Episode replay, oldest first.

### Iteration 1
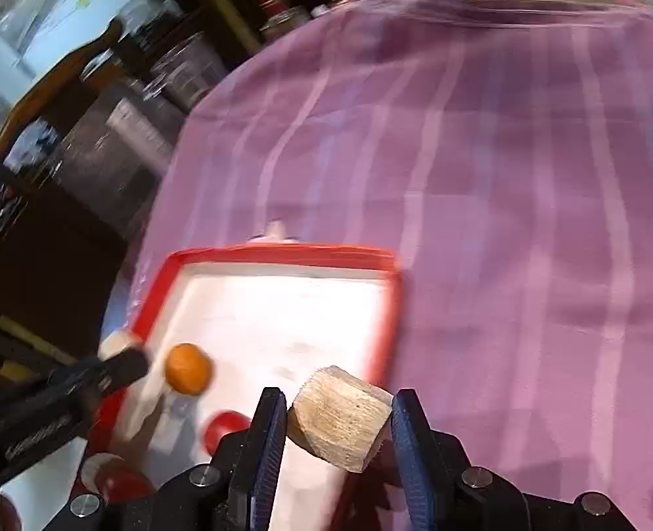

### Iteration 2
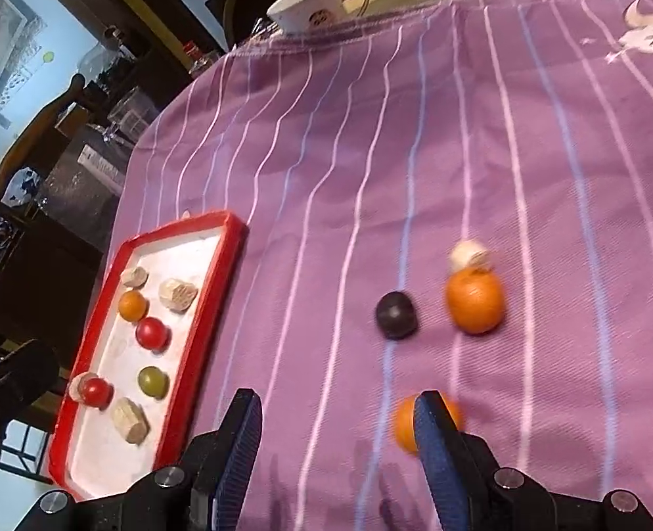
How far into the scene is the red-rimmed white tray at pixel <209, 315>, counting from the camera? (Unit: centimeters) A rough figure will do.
32 cm
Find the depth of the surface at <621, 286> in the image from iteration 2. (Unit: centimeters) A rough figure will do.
18 cm
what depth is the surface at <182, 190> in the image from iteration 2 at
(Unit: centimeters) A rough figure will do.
47 cm
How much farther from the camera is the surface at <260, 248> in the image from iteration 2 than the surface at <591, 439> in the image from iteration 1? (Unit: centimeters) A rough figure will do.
22 cm
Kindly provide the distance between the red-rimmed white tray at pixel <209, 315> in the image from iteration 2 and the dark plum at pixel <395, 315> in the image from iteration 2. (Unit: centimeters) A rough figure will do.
16 cm
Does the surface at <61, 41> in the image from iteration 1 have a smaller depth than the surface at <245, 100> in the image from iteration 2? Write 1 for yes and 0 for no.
0
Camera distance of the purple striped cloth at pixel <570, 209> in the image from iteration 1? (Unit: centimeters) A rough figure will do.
21 cm
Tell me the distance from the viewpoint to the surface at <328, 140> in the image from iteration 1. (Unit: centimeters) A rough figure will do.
32 cm
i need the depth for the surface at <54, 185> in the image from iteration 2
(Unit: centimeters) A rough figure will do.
71 cm
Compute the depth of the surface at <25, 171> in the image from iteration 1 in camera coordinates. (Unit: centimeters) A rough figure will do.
93 cm
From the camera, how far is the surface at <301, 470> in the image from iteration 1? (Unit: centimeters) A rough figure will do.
20 cm
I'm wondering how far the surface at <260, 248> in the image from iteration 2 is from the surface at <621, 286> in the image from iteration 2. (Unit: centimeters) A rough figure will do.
28 cm
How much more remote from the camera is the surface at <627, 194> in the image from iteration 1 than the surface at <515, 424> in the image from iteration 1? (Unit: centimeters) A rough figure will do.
3 cm
